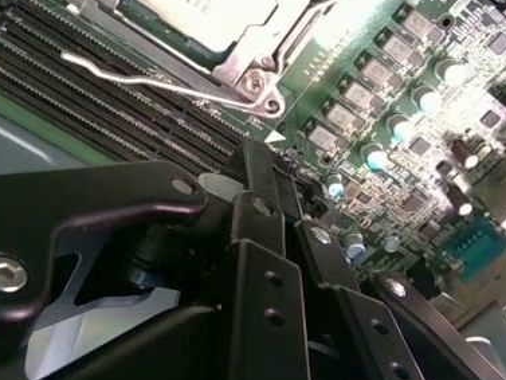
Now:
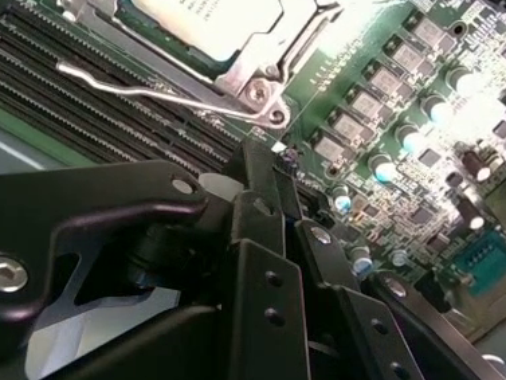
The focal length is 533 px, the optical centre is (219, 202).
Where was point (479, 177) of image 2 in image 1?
[468, 165]
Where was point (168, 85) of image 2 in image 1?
[167, 75]
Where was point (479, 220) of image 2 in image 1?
[468, 207]
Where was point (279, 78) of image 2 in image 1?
[274, 69]
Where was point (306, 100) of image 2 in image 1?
[300, 90]
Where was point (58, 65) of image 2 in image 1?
[62, 55]
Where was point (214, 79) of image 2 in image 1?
[211, 70]
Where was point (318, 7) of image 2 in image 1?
[311, 0]
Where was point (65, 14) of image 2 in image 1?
[68, 6]
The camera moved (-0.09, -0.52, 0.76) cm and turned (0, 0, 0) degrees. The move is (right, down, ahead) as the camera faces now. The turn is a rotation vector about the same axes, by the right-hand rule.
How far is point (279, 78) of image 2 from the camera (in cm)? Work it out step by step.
In image 1: (274, 69)
Lens distortion: small
Without the rotation = (274, 69) rotated by (0, 0, 0) degrees = (274, 69)
Parallax in y = 69 - 78 = -9 px, too small to triangulate
Estimated depth: about 18.6 cm
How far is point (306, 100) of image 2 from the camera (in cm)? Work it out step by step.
In image 1: (300, 90)
Lens distortion: small
Without the rotation = (300, 90) rotated by (0, 0, 0) degrees = (300, 90)
Parallax in y = 90 - 100 = -10 px
Pixels from centre = 90 - 202 = -112 px
Depth = (focal length * move down - pixels from centre * move ahead) / parallax = (533 * (-0.52) - (-112) * 0.76) / (-10) = (-277.16 - (-85.12)) / (-10) = -192.04 / (-10) = 19.2 cm
